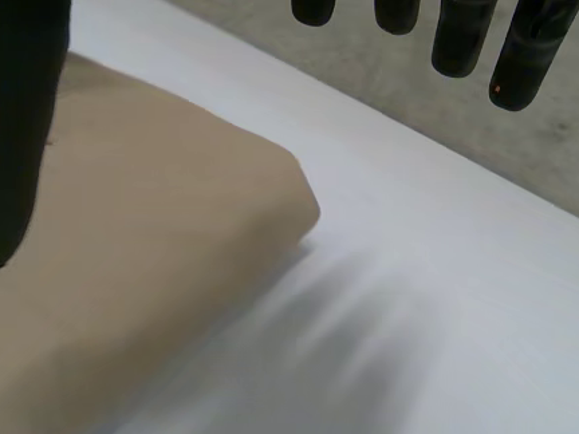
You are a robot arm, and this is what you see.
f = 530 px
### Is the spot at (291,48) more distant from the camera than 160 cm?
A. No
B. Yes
A. No

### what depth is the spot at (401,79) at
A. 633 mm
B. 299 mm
A. 633 mm

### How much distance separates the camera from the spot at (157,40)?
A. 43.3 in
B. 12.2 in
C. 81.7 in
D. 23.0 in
D. 23.0 in

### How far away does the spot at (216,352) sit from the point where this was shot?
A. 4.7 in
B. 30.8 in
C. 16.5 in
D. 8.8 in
D. 8.8 in

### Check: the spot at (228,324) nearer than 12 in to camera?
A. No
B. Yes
B. Yes

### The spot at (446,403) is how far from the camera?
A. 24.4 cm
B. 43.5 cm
A. 24.4 cm

